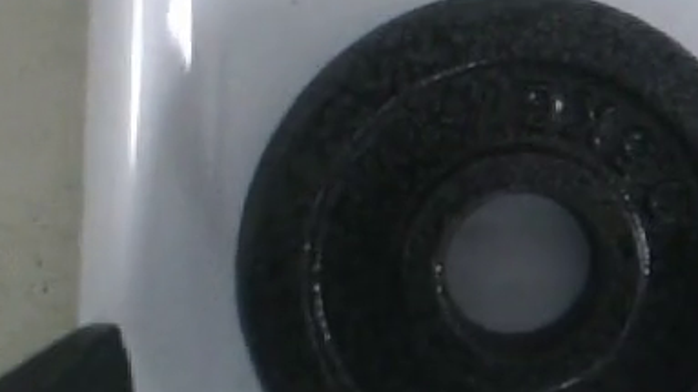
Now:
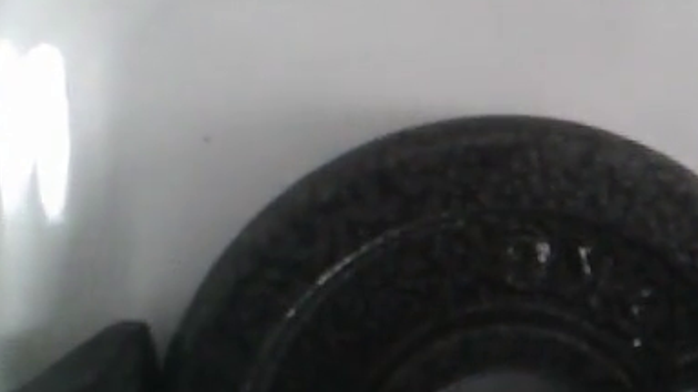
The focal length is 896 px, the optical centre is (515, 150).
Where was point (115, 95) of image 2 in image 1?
out of view
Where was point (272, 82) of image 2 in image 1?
out of view
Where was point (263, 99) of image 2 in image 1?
out of view
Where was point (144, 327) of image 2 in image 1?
on the gripper
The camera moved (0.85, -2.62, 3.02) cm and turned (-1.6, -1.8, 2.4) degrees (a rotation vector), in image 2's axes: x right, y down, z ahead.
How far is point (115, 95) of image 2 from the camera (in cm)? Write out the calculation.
Same point in image 1: out of view, so can't triangulate
Depth by eye ≈ 11.8 cm
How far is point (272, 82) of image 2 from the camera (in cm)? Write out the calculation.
Same point in image 1: out of view, so can't triangulate
Depth by eye ≈ 12.1 cm
